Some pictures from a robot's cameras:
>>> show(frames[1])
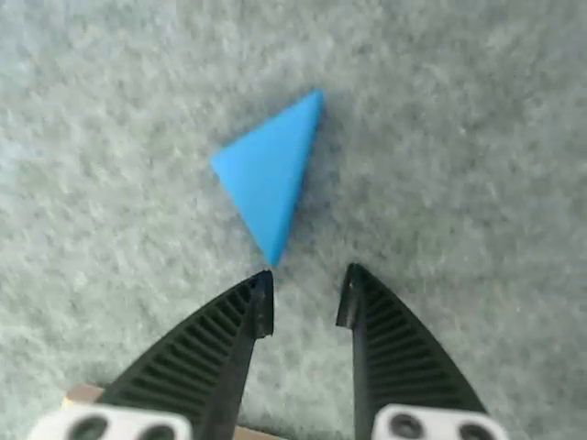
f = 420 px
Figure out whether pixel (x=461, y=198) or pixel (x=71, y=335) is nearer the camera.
Closer: pixel (x=461, y=198)
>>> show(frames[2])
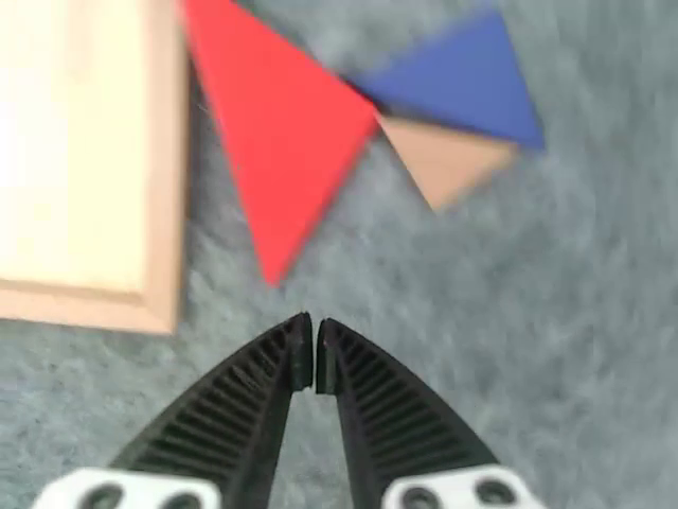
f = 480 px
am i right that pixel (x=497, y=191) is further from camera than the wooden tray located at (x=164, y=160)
Yes
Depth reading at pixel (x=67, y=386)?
It's about 182 mm away.
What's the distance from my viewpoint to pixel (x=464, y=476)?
About 74 mm.
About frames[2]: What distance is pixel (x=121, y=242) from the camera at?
About 166 mm.
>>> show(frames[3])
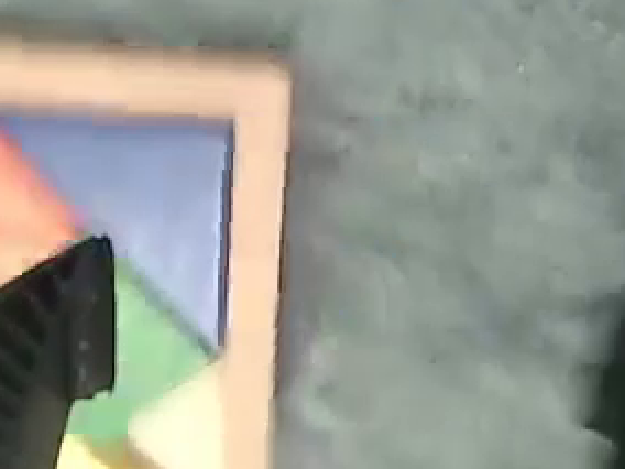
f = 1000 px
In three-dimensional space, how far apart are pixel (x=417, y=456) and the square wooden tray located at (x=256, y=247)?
64 mm or so.
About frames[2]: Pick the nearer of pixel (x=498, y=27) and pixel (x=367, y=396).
Pixel (x=367, y=396) sits closer.
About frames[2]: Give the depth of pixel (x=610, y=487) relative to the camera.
That's 231 mm.
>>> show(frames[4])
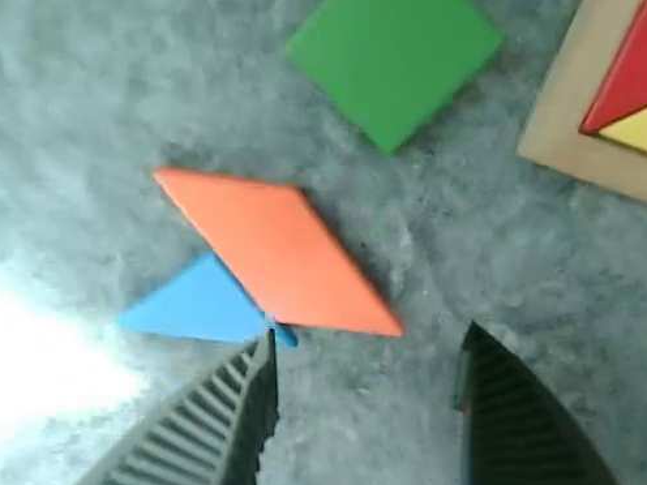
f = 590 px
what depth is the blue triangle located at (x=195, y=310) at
Its depth is about 143 mm.
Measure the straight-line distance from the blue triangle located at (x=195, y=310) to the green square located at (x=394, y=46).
Estimated: 76 mm.
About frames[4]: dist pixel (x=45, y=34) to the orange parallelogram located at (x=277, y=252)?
roughly 68 mm
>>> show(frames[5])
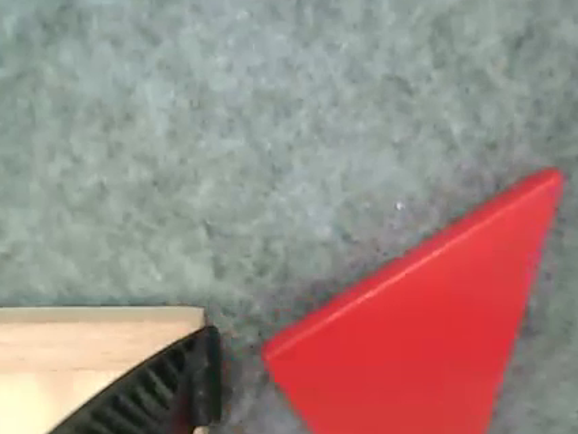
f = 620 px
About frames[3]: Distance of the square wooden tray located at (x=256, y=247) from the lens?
202 mm or so.
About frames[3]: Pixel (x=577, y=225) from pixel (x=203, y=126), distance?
About 75 mm.
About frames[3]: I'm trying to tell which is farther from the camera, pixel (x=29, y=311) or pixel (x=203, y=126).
The more distant is pixel (x=203, y=126).
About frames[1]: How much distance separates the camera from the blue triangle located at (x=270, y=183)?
Roughly 110 mm.
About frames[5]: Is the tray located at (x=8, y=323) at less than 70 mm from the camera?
No
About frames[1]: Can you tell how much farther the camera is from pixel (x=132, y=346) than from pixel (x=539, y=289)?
I'd say 30 mm.
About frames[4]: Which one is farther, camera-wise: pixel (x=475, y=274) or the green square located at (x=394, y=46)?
Pixel (x=475, y=274), by depth.
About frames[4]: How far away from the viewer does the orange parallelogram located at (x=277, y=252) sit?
Approximately 134 mm.
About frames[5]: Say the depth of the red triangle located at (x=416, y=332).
137 mm, roughly.
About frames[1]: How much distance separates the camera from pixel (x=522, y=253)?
It's roughly 109 mm from the lens.
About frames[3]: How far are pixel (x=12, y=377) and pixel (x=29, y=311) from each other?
Close to 11 mm.
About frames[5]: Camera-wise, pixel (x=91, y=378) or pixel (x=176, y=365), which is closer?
That would be pixel (x=176, y=365).
